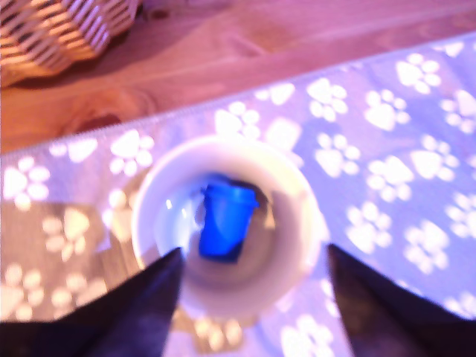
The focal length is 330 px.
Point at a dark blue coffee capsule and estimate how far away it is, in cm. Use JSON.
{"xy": [225, 221], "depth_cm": 19.3}
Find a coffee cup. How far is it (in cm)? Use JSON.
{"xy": [294, 230], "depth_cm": 16.2}
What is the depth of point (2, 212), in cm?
21.2
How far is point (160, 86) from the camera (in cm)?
24.1
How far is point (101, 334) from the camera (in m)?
0.072
